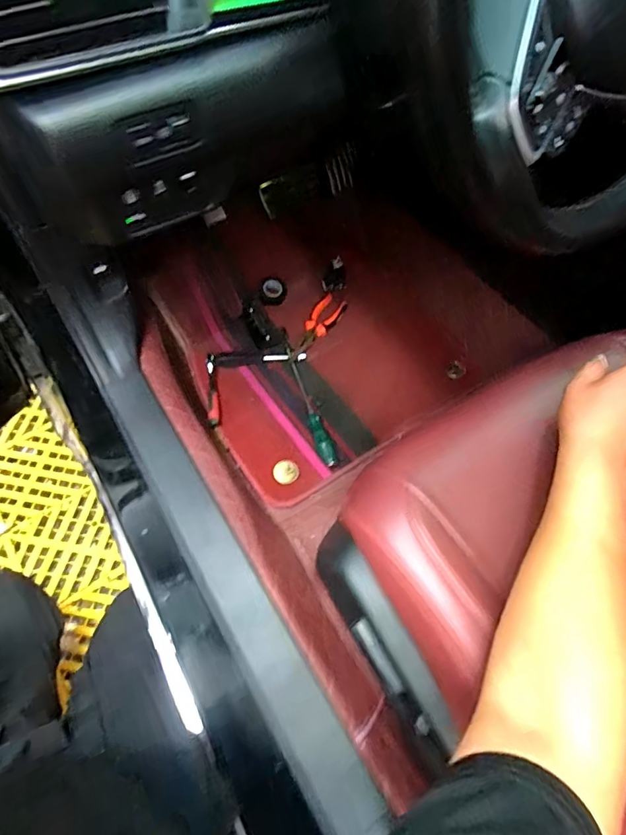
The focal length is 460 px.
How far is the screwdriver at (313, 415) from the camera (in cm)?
80.1
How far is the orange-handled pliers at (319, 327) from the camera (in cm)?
88.2
